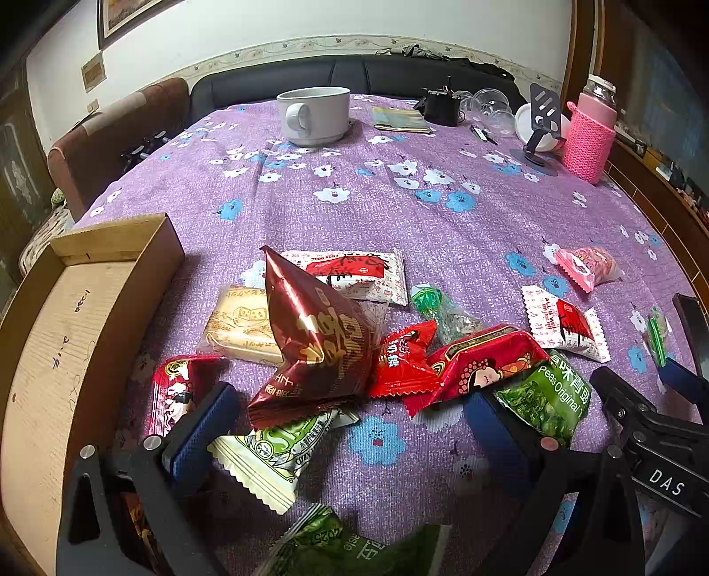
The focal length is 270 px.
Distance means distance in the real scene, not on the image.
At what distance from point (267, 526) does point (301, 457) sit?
0.132 ft

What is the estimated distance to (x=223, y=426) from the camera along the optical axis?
91 mm

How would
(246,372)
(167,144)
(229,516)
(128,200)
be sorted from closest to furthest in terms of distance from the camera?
(229,516) → (246,372) → (128,200) → (167,144)

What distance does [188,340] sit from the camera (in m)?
0.13

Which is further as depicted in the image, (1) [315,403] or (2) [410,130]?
(2) [410,130]

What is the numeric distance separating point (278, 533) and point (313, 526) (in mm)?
24

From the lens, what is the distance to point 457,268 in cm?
15.3

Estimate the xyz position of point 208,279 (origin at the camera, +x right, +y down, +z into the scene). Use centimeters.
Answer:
(-8.8, -1.6, 15.3)

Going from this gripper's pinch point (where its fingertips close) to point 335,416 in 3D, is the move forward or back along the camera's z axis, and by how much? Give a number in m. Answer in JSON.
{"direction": "back", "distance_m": 0.033}

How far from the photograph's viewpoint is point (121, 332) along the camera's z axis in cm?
10.4

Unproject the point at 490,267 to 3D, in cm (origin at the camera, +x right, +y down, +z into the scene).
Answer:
(8.5, -2.3, 14.9)

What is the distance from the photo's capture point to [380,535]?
0.253 feet

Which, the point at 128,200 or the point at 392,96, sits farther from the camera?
the point at 392,96

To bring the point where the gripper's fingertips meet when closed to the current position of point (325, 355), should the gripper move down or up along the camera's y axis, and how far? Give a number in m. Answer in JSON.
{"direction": "up", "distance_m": 0.019}

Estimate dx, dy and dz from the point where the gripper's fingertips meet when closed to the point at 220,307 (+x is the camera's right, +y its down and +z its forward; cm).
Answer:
(-6.8, -3.4, 0.0)

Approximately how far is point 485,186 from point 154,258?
0.912 feet

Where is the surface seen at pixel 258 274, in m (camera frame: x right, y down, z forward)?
(-0.054, -0.018, 0.154)

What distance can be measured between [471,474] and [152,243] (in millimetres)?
201

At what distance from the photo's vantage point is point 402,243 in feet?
0.56

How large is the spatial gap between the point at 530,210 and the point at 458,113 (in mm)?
269

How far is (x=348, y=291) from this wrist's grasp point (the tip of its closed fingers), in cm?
4.2

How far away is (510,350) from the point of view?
0.09m

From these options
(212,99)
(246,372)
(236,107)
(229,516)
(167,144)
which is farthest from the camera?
(212,99)

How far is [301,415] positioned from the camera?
8.8 cm

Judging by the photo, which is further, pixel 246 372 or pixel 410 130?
pixel 410 130

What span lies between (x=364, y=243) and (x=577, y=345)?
0.14 metres

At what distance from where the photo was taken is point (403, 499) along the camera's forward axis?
8.7 centimetres
